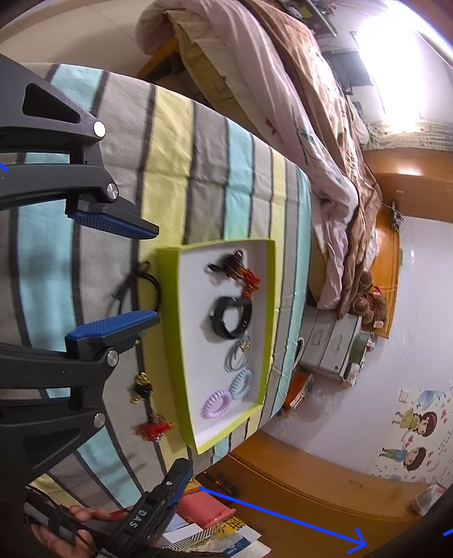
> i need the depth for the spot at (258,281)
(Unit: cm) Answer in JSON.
{"result_cm": 27.1}
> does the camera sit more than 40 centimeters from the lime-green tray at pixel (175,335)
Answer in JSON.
{"result": false}
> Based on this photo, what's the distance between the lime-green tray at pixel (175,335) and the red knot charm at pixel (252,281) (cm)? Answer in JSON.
{"result_cm": 12.8}
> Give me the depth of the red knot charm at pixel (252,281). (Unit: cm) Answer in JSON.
{"result_cm": 26.7}
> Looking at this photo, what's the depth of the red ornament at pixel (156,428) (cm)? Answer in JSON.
{"result_cm": 18.6}
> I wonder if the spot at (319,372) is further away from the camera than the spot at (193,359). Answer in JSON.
{"result": true}
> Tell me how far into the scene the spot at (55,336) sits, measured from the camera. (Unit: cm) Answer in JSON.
{"result_cm": 13.0}
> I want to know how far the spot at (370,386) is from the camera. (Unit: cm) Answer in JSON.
{"result_cm": 112.3}
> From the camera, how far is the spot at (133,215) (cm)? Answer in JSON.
{"result_cm": 9.1}
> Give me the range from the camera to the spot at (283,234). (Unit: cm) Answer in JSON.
{"result_cm": 33.6}
